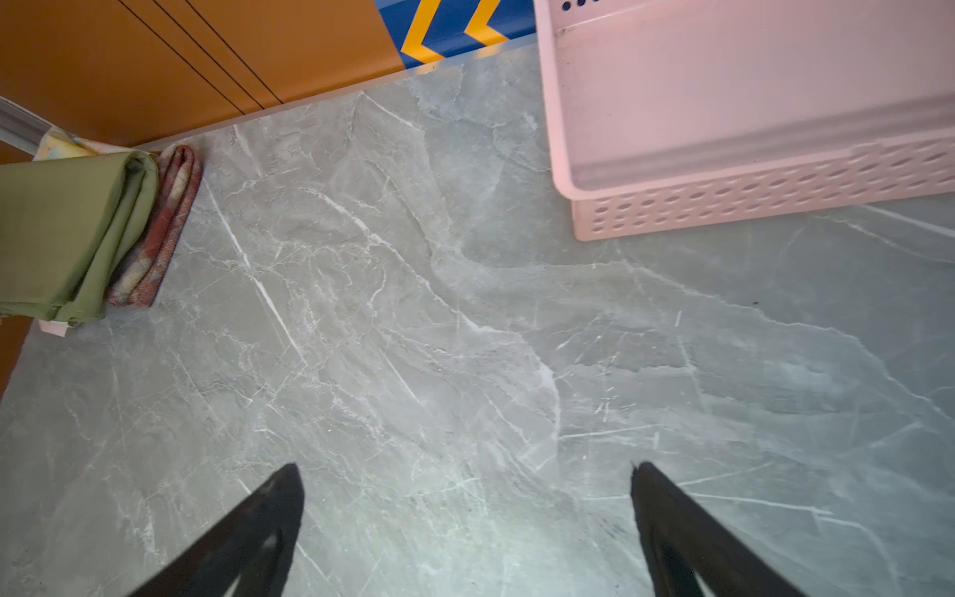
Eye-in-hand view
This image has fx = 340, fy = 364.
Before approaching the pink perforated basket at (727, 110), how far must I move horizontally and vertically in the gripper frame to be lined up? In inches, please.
right 8.8 inches and up 3.4 inches
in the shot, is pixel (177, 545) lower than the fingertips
yes
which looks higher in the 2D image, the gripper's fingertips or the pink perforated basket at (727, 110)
the pink perforated basket at (727, 110)
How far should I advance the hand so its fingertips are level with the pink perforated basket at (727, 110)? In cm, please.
~25.1 centimeters
